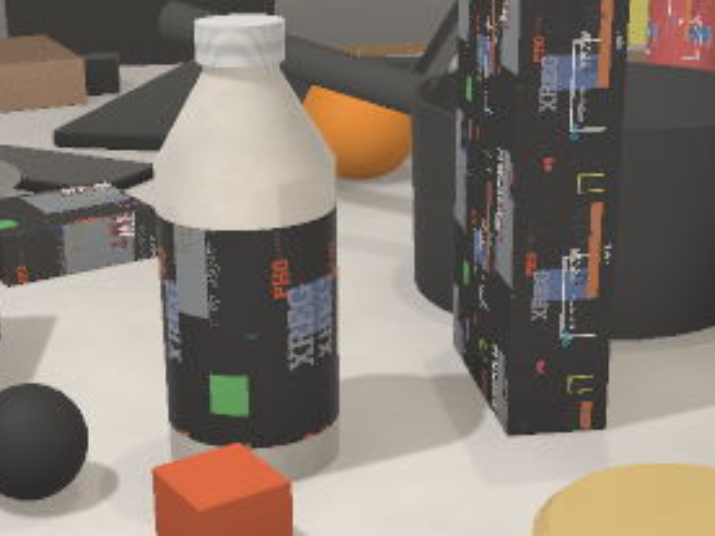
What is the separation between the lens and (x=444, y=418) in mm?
501

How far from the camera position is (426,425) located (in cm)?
49.5

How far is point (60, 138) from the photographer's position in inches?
36.71

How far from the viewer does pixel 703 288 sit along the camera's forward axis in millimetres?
578

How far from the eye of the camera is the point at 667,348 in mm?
566

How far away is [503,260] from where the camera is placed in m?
0.474

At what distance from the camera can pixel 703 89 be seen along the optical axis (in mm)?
670

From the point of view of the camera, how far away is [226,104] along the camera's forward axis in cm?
41.9
